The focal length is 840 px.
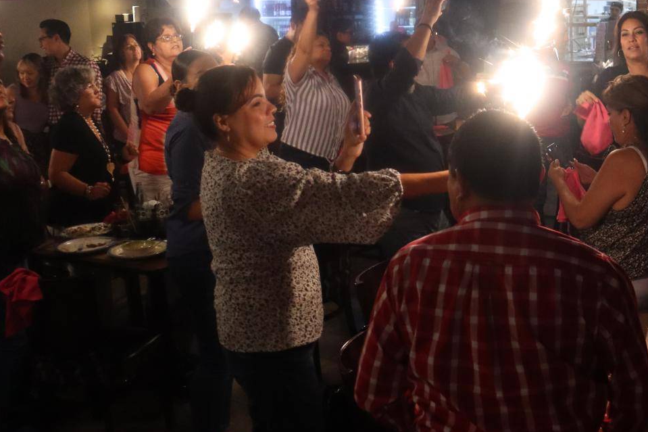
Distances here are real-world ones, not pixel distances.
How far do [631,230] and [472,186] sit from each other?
1936mm

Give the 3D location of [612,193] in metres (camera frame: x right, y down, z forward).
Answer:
(1.22, -0.09, 3.41)

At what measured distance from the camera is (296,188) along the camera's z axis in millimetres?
2527

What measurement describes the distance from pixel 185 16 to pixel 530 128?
12199mm

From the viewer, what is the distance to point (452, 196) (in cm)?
194

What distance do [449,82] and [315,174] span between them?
6.76 metres

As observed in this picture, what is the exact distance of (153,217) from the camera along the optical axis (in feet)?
16.0

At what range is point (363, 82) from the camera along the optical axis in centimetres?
629

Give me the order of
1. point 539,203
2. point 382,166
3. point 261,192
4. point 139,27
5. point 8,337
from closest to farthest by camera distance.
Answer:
1. point 261,192
2. point 8,337
3. point 382,166
4. point 539,203
5. point 139,27

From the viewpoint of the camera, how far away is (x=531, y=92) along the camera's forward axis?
220cm

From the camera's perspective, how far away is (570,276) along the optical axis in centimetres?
172

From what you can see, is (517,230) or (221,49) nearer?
(517,230)

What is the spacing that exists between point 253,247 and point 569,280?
1.21 metres

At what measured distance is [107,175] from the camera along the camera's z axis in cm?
562

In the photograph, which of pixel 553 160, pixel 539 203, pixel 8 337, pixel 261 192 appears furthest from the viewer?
pixel 539 203

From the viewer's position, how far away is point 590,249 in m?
1.76

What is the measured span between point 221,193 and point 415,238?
2610mm

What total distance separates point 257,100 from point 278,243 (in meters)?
0.46

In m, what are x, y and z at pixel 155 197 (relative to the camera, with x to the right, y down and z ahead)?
(-1.01, -0.12, 5.27)

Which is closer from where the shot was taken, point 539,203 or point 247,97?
point 247,97

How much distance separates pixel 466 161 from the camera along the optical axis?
1.85 meters

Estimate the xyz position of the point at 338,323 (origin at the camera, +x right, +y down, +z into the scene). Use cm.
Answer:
(11, 73, 580)

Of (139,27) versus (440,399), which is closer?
(440,399)
